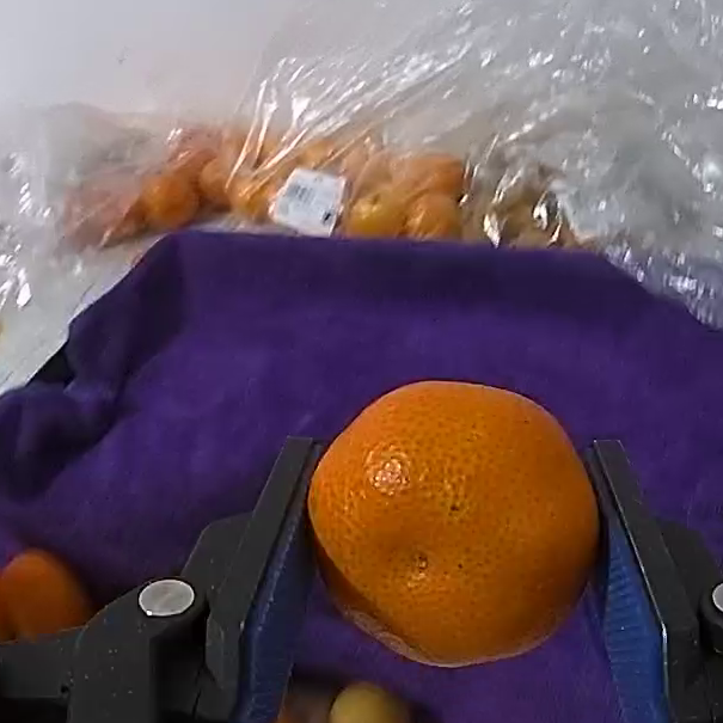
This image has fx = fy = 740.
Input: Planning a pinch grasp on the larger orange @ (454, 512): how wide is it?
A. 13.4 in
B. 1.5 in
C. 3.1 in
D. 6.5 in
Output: B
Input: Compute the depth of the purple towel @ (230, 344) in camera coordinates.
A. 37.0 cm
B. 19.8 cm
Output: A
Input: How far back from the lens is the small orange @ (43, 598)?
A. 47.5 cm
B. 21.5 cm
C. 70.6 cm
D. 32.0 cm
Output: B
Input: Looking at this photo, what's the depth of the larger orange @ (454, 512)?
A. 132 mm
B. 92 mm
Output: B
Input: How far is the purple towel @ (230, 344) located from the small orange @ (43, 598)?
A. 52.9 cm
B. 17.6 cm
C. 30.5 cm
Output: B
